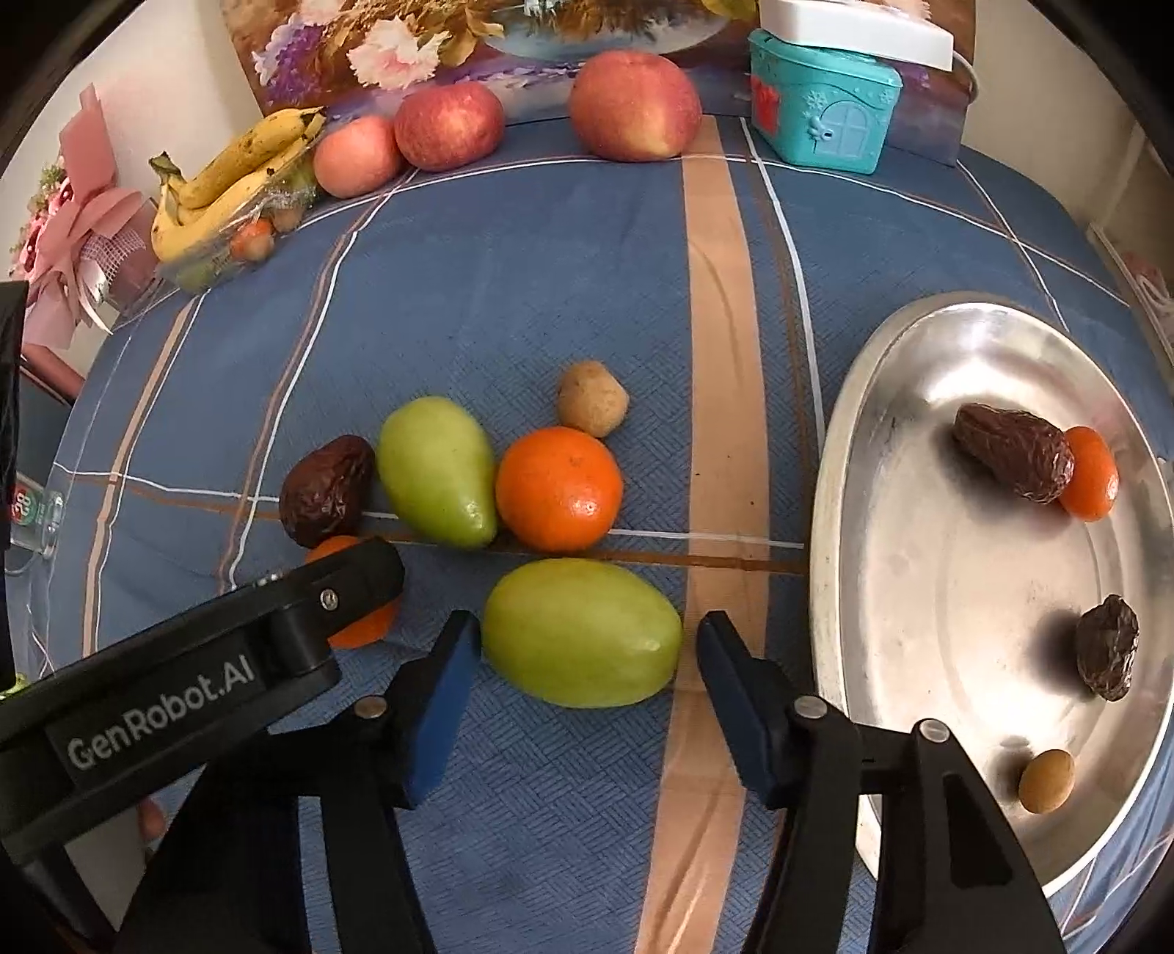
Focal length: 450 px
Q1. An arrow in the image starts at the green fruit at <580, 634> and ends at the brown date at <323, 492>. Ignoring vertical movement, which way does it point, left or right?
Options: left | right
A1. left

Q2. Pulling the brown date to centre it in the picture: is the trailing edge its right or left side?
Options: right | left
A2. left

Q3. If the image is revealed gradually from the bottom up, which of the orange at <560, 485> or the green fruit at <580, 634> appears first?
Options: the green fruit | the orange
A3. the green fruit

